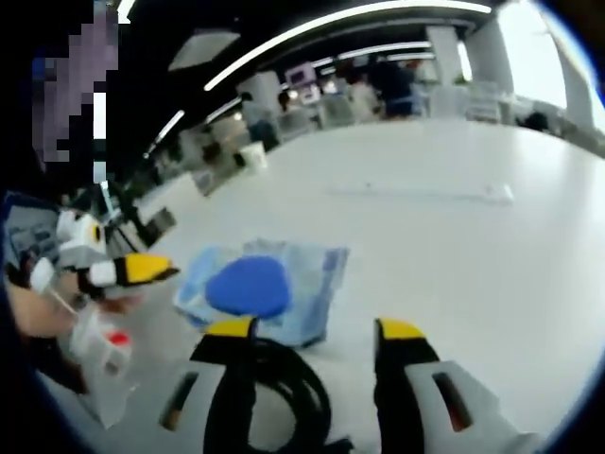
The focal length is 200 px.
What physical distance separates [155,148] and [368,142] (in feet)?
16.658

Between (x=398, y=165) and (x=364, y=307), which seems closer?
(x=364, y=307)

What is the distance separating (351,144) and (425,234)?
43.5 centimetres

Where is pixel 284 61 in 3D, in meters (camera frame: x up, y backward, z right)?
(3.707, -3.238, -0.611)

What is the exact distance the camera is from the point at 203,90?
3294 mm

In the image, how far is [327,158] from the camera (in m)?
0.491

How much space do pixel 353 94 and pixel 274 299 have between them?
2352 mm

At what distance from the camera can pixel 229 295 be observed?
0.193 meters

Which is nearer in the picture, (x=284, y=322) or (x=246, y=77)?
(x=284, y=322)

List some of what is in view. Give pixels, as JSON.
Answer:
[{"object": "coiled black cable", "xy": [285, 397]}]

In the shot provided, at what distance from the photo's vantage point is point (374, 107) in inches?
79.44

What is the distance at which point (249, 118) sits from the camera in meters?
2.833

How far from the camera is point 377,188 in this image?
29.8cm

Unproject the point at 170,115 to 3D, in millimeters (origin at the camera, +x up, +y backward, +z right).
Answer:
(2637, -3203, -3247)

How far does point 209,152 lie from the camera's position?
4.076 m

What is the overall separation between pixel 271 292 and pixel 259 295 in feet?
0.044

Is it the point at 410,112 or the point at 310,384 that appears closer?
the point at 310,384

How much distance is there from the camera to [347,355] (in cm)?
12.7
